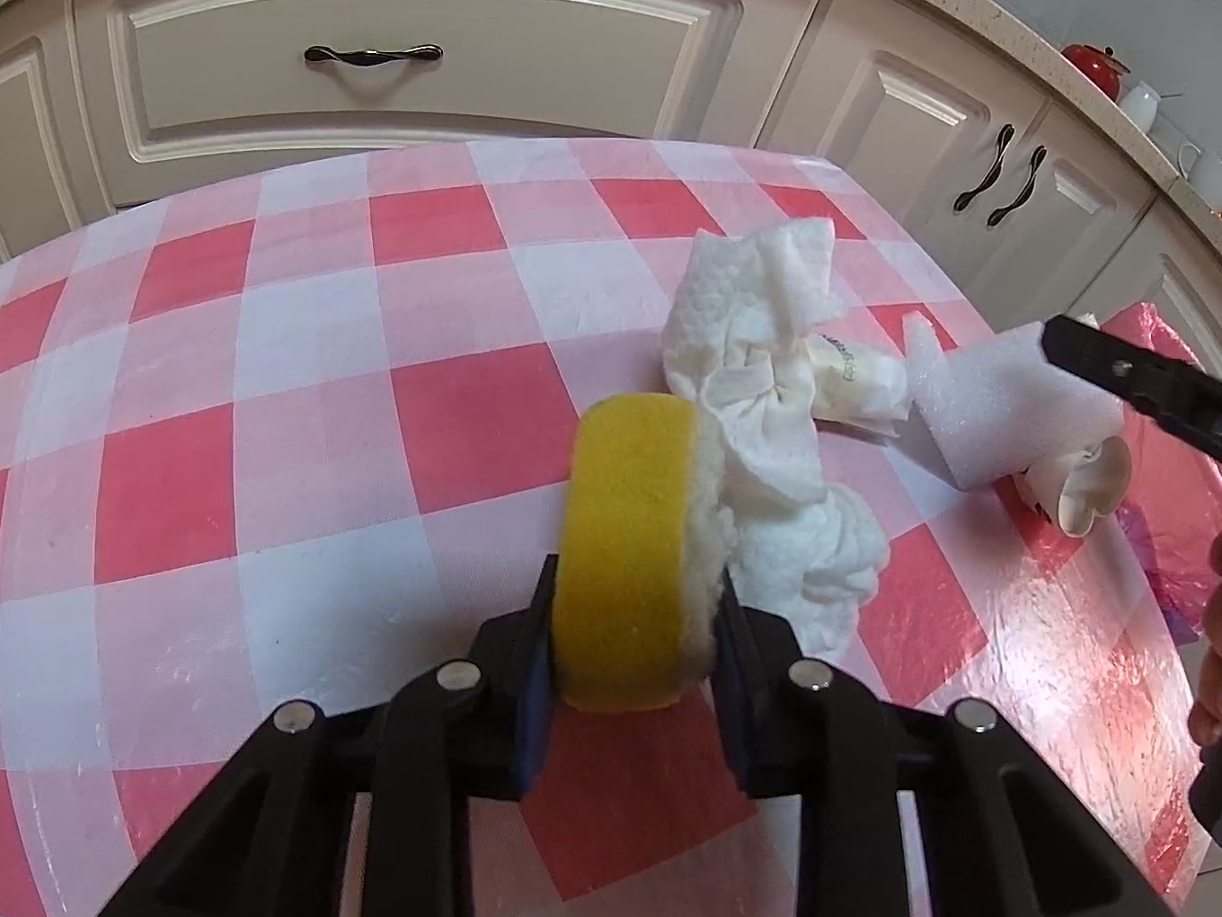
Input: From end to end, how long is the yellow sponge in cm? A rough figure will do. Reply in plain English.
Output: The physical length of the yellow sponge comes to roughly 7 centimeters.
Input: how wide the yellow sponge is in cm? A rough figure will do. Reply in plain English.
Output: The breadth of the yellow sponge is about 3 centimeters.
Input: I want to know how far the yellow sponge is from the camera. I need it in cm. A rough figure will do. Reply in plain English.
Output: The yellow sponge has a depth from the camera of 10 centimeters.
